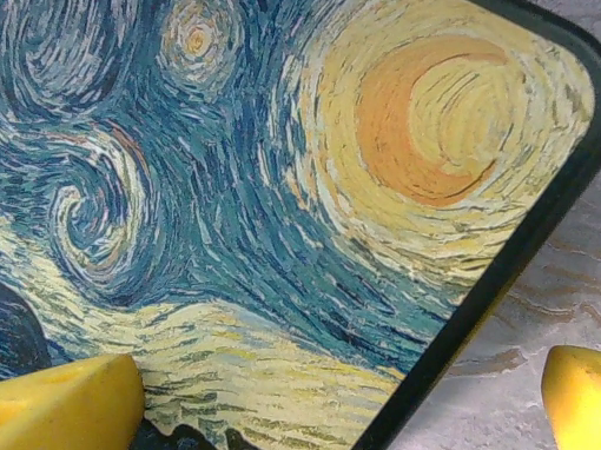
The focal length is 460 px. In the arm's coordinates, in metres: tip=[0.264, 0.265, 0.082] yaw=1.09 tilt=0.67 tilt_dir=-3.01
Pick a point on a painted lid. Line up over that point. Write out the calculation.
Painted lid: pixel (252, 151)
Spot straight below the gripper: (341, 372)
Gap right in the picture ≈ -0.013 m
Gap up in the picture ≈ 0.045 m
Picture right, in the arm's axes = (cos(yaw), sin(yaw)) = (cos(1.09), sin(1.09)) = (0.462, 0.887)
Picture up, in the arm's axes = (-sin(yaw), cos(yaw)) = (-0.887, 0.462)
Move = gap right × picture right + gap up × picture up = -0.013 × (0.462, 0.887) + 0.045 × (-0.887, 0.462) = (-0.046, 0.009) m
Goal = tip + move = (0.264, 0.265) + (-0.046, 0.009) = (0.218, 0.274) m
Length of the move = √((-0.046)² + 0.009²) = 0.047 m
Lined up before the move (within 0.02 m)? 0.047 ≥ 0.02, so no
